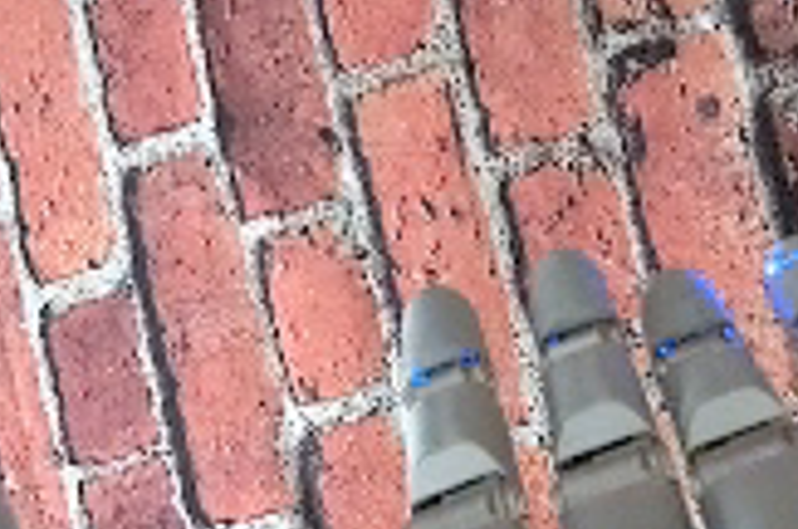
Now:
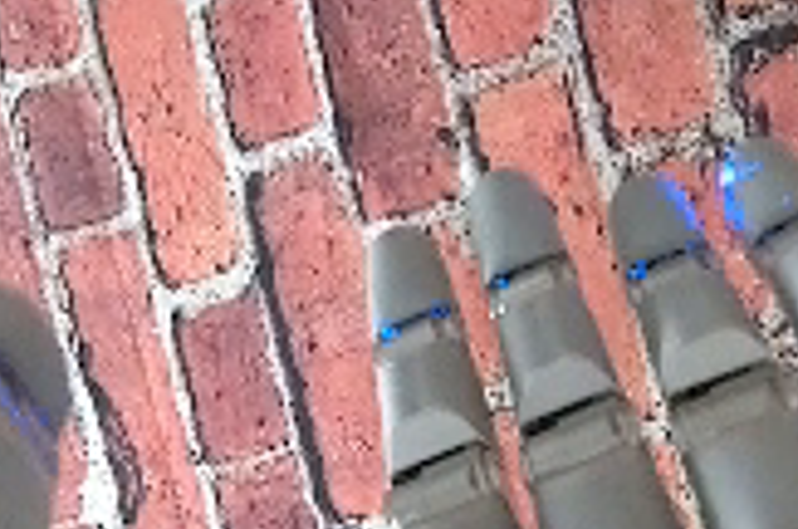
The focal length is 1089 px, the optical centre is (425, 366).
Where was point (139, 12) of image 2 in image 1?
[18, 0]
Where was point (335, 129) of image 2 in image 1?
[215, 126]
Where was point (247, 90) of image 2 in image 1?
[127, 84]
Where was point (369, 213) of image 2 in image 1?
[247, 211]
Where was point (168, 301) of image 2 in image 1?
[37, 296]
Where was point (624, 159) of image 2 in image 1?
[502, 164]
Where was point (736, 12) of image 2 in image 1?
[613, 25]
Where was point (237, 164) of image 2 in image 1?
[115, 158]
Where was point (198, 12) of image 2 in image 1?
[79, 2]
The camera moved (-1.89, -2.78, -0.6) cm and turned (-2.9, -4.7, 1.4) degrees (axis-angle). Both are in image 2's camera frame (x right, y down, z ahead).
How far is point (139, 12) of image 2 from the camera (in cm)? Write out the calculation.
In image 1: (18, 0)
Lens distortion: small, but non-square pixels can throw off triangulation
Estimated depth ~ 62.5 cm
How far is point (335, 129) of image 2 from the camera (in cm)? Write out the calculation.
In image 1: (215, 126)
Lens distortion: small, but non-square pixels can throw off triangulation
Estimated depth ~ 59.6 cm
